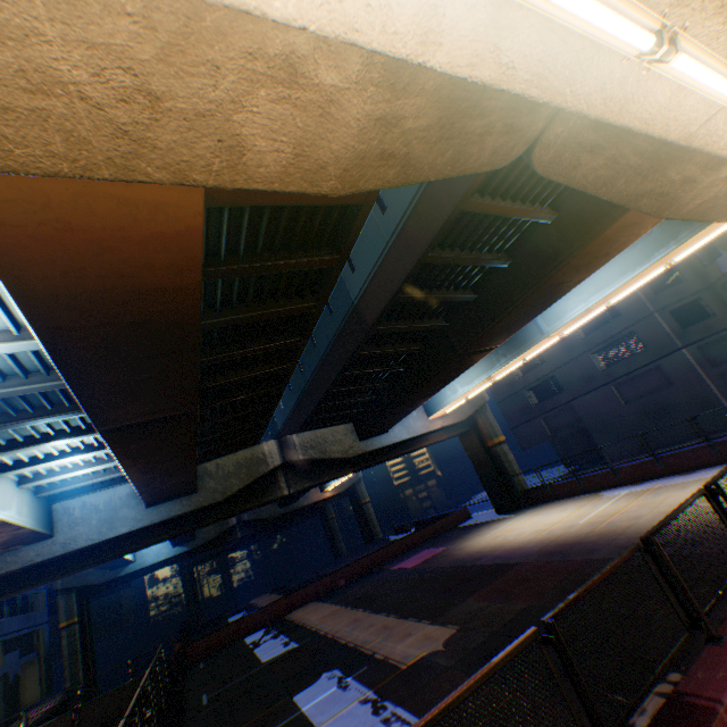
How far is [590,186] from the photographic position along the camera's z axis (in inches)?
245

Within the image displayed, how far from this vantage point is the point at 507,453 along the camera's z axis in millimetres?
26594

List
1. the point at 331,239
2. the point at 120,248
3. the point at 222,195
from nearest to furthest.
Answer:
the point at 120,248 < the point at 222,195 < the point at 331,239

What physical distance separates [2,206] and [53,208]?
14.6 inches

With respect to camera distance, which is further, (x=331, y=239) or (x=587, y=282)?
(x=587, y=282)

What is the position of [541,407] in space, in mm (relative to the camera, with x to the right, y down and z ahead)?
(16995, 4181, 34750)

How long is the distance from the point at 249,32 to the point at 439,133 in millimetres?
2194

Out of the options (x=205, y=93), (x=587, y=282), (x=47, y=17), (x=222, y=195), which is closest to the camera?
(x=47, y=17)

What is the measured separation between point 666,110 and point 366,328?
9.52m

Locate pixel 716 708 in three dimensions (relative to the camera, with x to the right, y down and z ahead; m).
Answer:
(3.58, 3.50, 3.69)

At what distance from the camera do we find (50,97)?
217 cm

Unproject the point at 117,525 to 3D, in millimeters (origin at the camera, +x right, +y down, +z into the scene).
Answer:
(-10656, 7014, 15750)

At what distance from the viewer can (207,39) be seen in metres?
2.21

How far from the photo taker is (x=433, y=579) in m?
16.5

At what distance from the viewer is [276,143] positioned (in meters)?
2.94

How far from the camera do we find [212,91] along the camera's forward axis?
2.46 meters

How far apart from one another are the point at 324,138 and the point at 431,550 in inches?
997

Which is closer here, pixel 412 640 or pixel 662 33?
pixel 662 33

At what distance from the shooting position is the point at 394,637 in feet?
38.5

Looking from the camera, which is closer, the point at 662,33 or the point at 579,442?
the point at 662,33

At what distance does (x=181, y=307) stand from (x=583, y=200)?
9.58 metres

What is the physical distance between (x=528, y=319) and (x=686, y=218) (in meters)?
5.54

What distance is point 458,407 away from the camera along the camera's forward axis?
26.1 m
